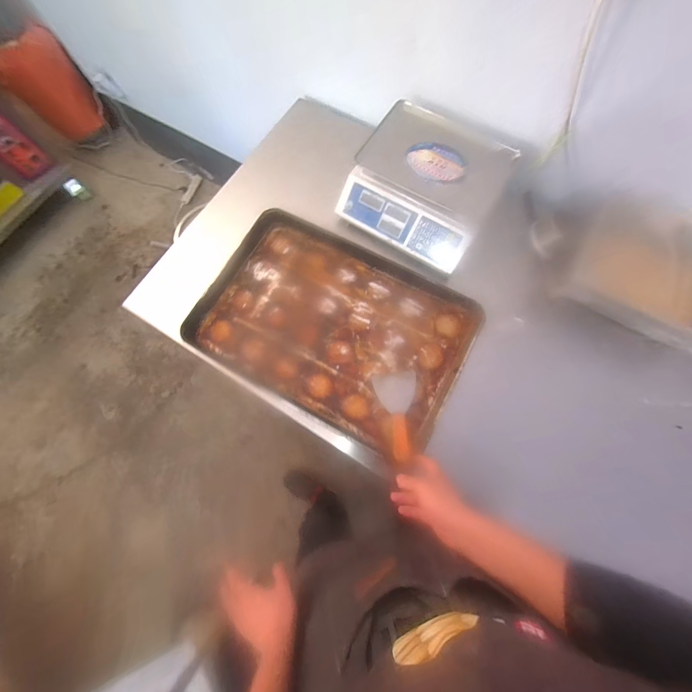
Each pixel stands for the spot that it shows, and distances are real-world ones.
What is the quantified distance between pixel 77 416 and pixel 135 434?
33.0 centimetres

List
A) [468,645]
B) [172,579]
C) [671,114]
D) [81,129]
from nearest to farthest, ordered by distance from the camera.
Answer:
[468,645] → [671,114] → [172,579] → [81,129]

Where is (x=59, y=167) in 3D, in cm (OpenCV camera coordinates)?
(-168.9, -105.5, 181.2)

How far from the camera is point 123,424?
1.583 metres

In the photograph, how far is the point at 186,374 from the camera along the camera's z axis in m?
1.596

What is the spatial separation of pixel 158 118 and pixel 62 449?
1819 mm

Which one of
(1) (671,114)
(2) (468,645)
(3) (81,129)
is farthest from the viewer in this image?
(3) (81,129)

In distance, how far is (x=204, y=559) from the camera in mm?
1346

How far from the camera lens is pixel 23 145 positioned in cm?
154.4

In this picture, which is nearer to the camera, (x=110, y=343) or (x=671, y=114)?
(x=671, y=114)

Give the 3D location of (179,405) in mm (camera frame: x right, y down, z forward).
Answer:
(-855, 303, 1576)

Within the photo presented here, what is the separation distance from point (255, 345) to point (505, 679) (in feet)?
2.205

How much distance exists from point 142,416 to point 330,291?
139.7 centimetres

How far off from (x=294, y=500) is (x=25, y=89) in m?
2.476

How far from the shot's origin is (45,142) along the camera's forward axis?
5.666 ft

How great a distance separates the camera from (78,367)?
5.470ft

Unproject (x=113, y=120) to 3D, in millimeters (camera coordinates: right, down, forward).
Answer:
(-1354, -1312, 1792)

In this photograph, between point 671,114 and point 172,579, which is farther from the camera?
point 172,579

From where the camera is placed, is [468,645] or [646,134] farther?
[646,134]

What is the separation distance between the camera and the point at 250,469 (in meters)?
1.466

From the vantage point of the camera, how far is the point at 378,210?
75.3 centimetres

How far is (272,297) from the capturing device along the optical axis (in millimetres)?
773

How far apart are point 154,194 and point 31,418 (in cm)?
142.8
